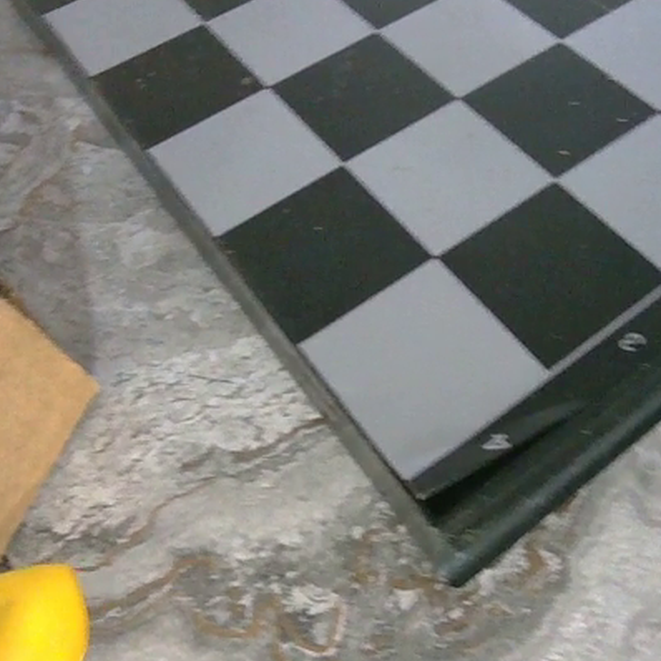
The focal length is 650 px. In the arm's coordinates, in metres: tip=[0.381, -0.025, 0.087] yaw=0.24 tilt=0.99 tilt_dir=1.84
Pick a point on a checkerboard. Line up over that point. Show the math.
Checkerboard: pixel (485, 171)
Spot straight below the gripper: (417, 651)
Gap right in the picture ≈ 0.022 m
Gap up in the picture ≈ 0.109 m
Picture right, in the arm's axes = (cos(yaw), sin(yaw)) = (cos(0.24), sin(0.24)) = (0.971, 0.238)
Picture up, in the arm's axes = (-sin(yaw), cos(yaw)) = (-0.238, 0.971)
Move = gap right × picture right + gap up × picture up = 0.022 × (0.971, 0.238) + 0.109 × (-0.238, 0.971) = (-0.005, 0.111) m
New position = tip + move = (0.381, -0.025) + (-0.005, 0.111) = (0.376, 0.086) m
Length of the move = √((-0.005)² + 0.111²) = 0.111 m
Lined up before the move (within 0.02 m)? 0.111 ≥ 0.02, so no
